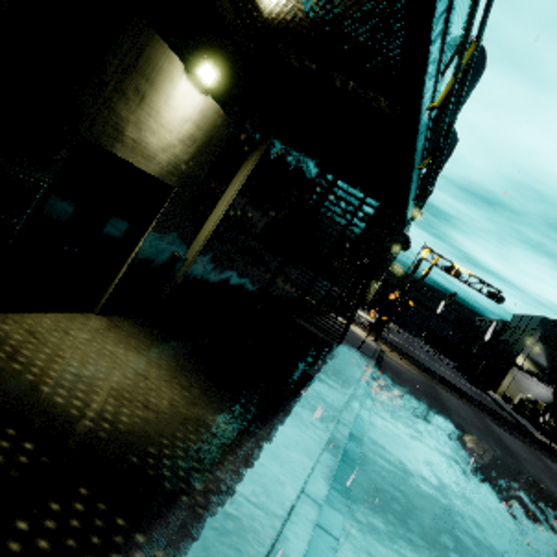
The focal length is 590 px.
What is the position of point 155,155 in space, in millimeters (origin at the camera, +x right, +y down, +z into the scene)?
(-1738, -1771, 8256)

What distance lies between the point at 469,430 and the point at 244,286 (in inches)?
662

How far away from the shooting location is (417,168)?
9817 mm

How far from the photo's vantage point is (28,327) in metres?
7.53

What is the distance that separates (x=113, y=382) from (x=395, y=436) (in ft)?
36.0

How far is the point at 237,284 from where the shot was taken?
1623 cm

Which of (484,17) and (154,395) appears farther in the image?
(154,395)

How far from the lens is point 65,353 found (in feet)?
24.5

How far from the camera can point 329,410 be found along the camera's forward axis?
526 inches

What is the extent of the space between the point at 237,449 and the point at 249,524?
1729mm

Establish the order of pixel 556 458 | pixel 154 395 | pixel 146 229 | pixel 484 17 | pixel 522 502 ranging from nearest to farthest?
pixel 484 17 < pixel 154 395 < pixel 146 229 < pixel 522 502 < pixel 556 458

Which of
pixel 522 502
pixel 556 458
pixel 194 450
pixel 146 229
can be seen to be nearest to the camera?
pixel 194 450

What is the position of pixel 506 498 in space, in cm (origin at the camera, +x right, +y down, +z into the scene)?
(665, 632, 1783)

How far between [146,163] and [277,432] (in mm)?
4674

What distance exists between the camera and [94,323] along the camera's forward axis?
9.21m

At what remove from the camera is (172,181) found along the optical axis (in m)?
9.18

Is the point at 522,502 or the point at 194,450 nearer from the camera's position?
the point at 194,450

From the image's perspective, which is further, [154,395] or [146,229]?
[146,229]

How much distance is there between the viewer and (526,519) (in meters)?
16.8

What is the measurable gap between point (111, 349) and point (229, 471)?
261cm

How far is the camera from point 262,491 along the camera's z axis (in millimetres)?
7216

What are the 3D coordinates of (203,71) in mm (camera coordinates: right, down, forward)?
(-1022, -2862, 7841)

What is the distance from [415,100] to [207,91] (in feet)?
11.4
